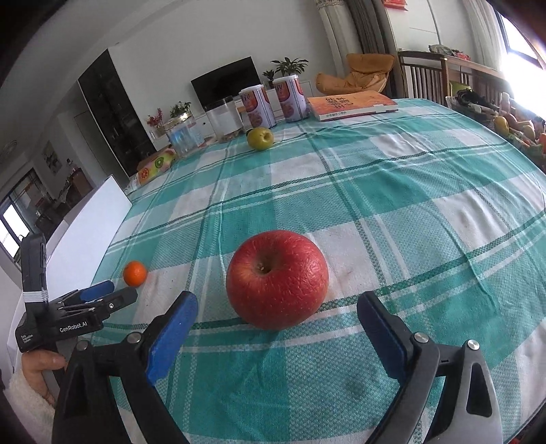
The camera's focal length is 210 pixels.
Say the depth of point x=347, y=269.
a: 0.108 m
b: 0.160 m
b
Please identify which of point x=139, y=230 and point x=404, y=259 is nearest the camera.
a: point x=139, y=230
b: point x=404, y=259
b
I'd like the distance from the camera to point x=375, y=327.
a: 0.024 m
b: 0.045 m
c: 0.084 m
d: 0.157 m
c
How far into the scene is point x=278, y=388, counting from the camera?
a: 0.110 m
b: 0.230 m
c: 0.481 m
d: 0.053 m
a
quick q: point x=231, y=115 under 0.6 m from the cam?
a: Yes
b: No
a
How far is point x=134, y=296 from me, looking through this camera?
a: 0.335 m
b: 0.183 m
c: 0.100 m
b
